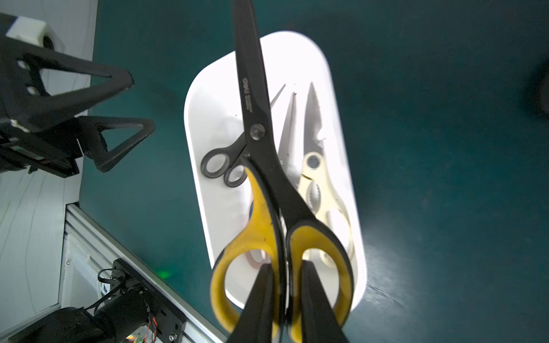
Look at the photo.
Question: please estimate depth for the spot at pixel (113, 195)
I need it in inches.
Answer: 15.2 inches.

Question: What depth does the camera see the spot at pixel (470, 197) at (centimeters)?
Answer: 17.9 centimeters.

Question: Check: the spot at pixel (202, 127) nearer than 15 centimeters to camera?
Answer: No.

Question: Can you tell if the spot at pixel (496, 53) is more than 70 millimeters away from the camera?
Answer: Yes.

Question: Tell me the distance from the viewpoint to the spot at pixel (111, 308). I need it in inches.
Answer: 11.9 inches.

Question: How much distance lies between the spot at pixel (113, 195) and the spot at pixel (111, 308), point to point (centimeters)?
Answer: 18.9 centimeters.

